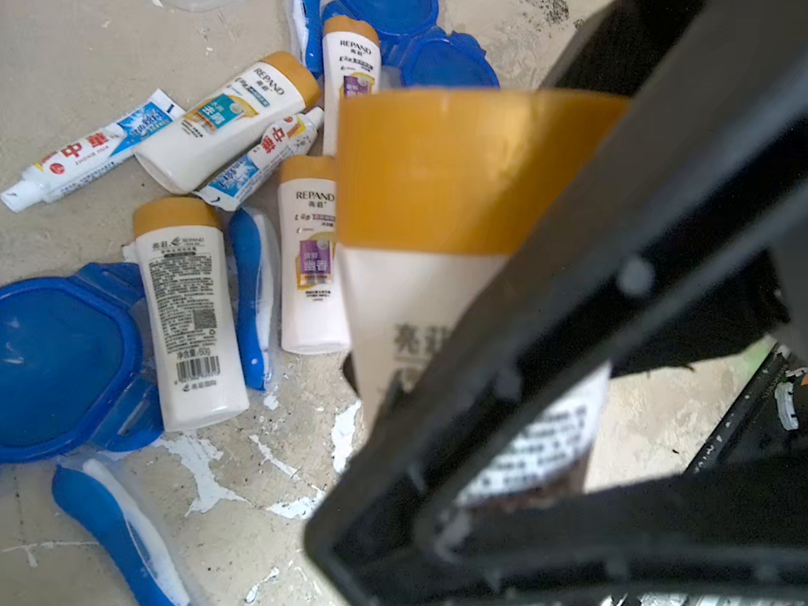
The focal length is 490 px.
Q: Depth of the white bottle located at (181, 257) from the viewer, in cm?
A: 26.4 centimetres.
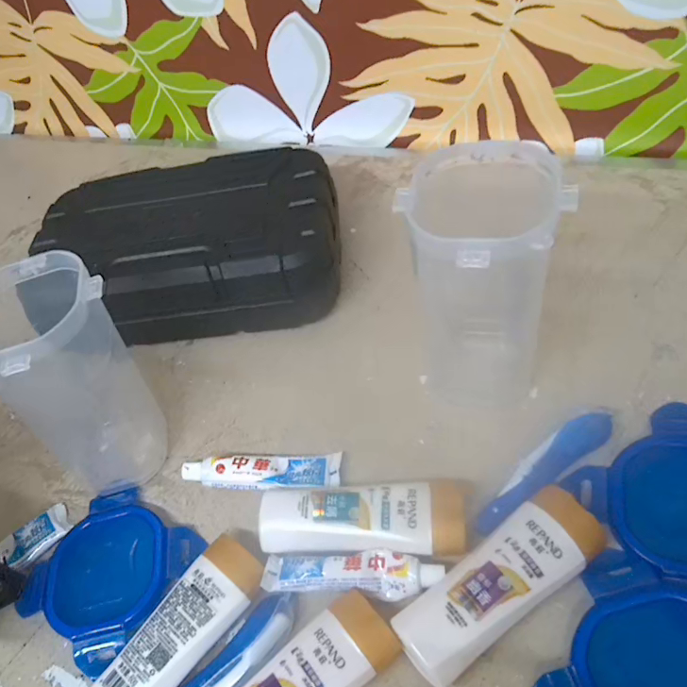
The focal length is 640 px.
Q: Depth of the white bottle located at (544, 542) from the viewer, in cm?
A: 33.3 centimetres.
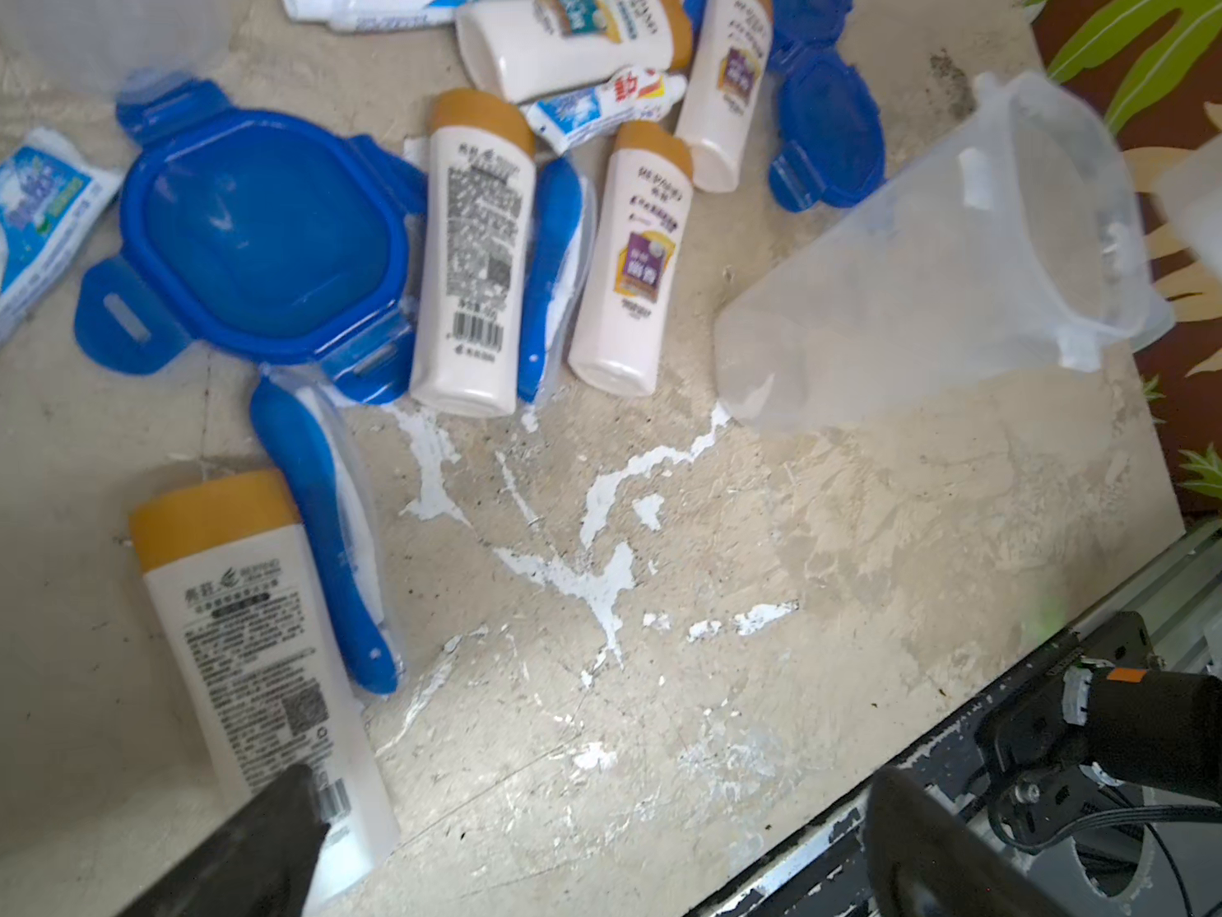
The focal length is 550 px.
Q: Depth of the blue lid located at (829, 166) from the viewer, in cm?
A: 32.5 centimetres.
